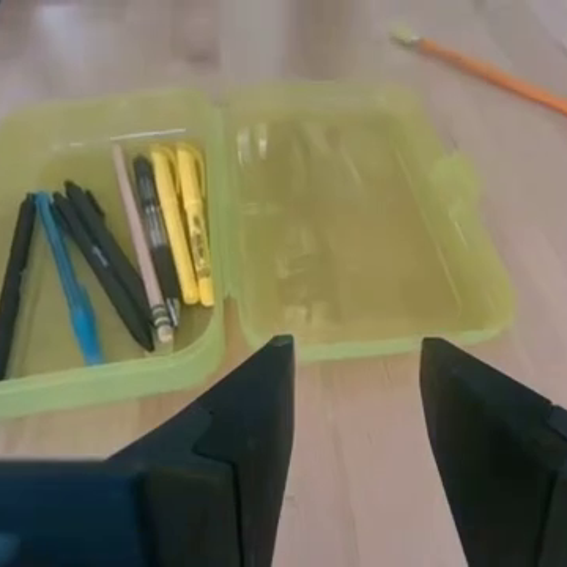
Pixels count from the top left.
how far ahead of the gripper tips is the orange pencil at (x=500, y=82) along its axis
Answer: 12.9 inches.
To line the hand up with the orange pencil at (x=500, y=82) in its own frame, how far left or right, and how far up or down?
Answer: Right by 5.4 inches / up by 2.4 inches.
